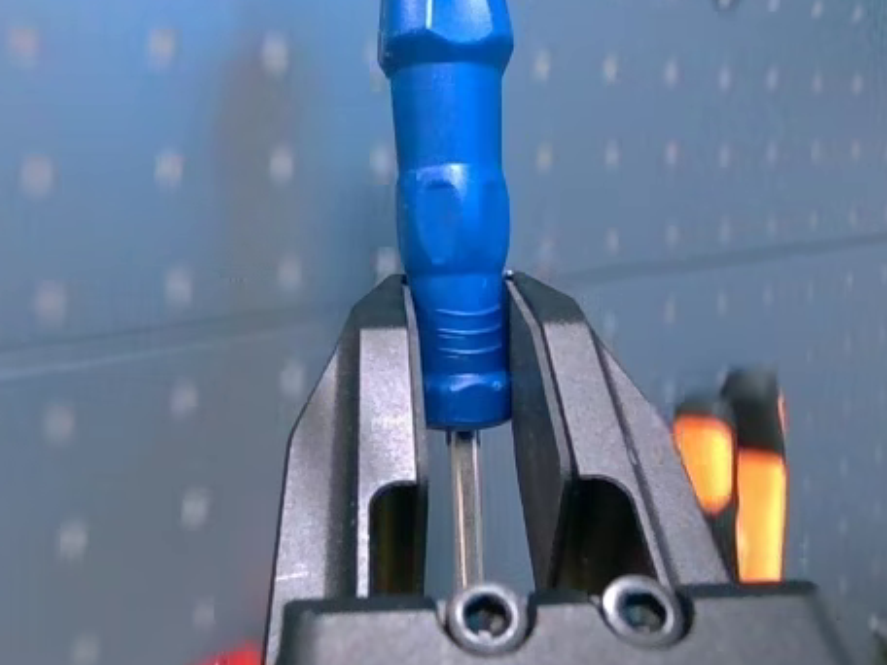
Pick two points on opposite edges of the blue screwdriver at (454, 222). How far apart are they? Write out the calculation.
Actual size ≈ 1.7 cm
Edge pixels: (397, 222), (508, 222)
Apparent size = 508 − 397 = 111 px
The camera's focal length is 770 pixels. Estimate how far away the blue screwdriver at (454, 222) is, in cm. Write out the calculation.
Depth = focal length × actual size / apparent size = 770 × 1.7 / 111 = 11.8 cm
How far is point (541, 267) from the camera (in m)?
0.206
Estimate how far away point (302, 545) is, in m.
0.077
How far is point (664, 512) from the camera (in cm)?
8.0
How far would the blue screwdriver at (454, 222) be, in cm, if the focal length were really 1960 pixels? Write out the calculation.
Depth = focal length × actual size / apparent size = 1960 × 1.7 / 111 = 30.0 cm
